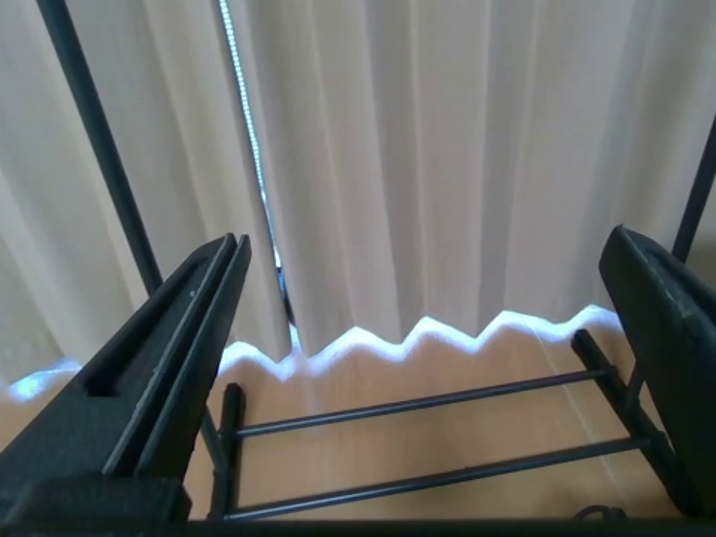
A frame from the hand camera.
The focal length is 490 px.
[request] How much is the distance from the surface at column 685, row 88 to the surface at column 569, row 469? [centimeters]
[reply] 66.6
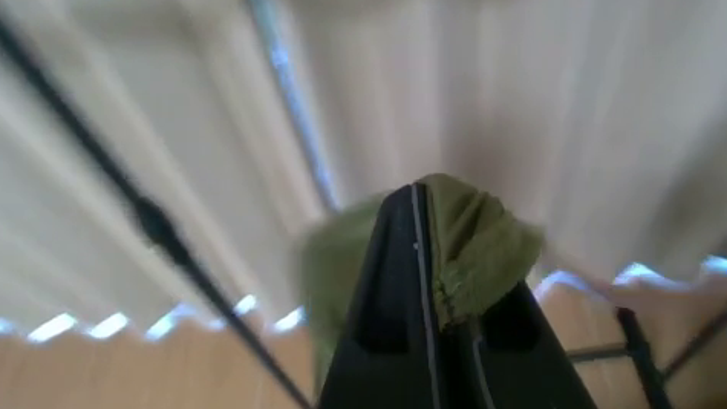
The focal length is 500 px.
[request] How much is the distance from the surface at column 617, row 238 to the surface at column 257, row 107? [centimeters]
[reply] 75.8
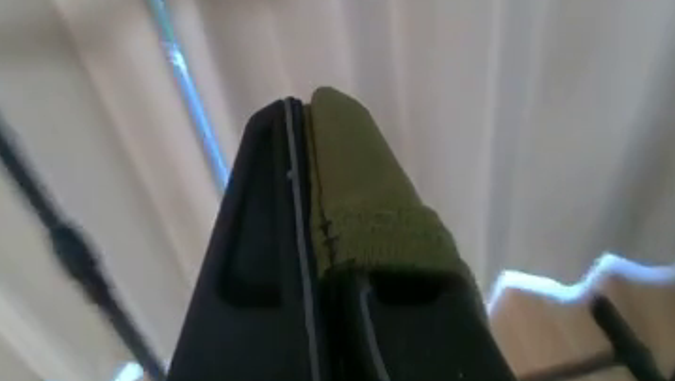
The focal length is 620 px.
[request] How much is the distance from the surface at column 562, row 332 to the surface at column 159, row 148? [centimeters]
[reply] 88.4
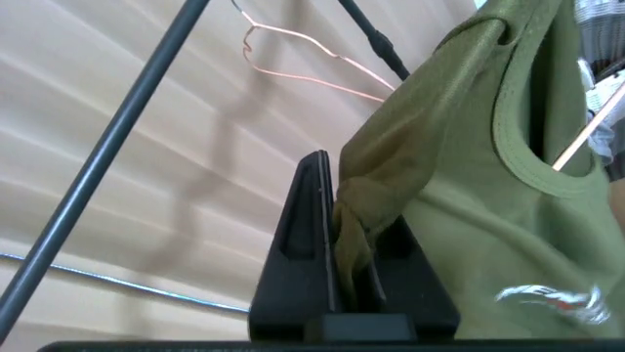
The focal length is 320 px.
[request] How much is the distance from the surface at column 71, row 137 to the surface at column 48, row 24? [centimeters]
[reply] 17.1
